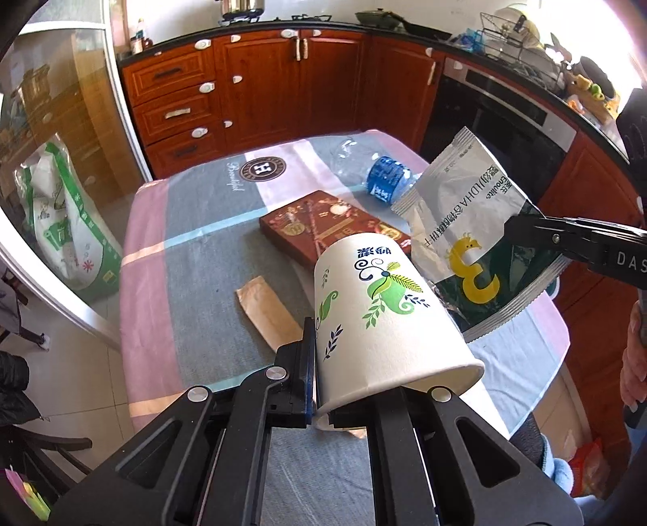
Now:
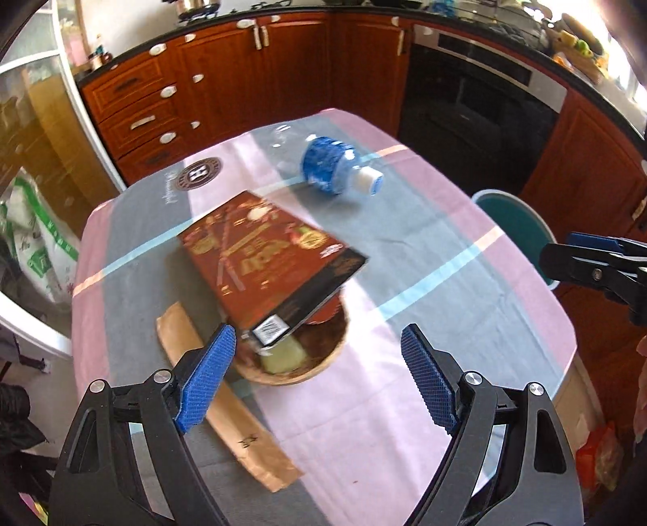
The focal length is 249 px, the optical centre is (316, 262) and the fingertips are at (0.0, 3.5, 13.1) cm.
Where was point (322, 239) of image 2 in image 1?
[398, 234]
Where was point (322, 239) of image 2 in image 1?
[398, 234]
